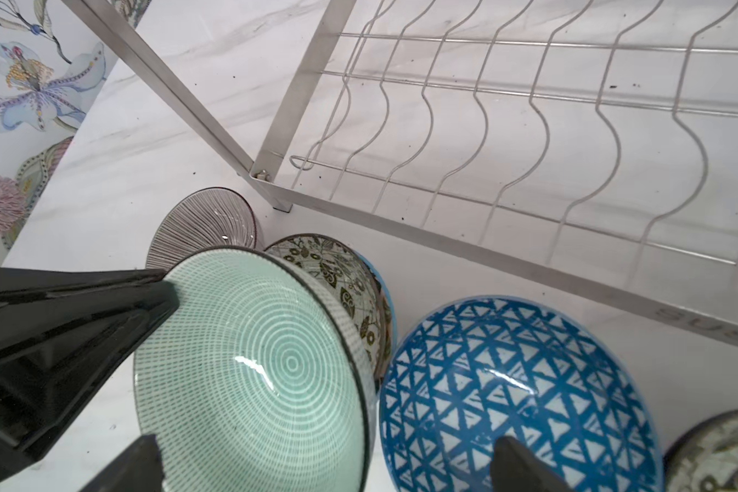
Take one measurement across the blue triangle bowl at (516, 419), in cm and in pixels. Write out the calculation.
True span ≈ 11.6 cm
Opposite edges: (388, 468), (644, 402)
Span in pixels = √((644 − 388)² + (468 − 402)²) = 264 px
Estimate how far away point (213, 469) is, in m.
0.163
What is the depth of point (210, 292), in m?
0.164
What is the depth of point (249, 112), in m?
0.424
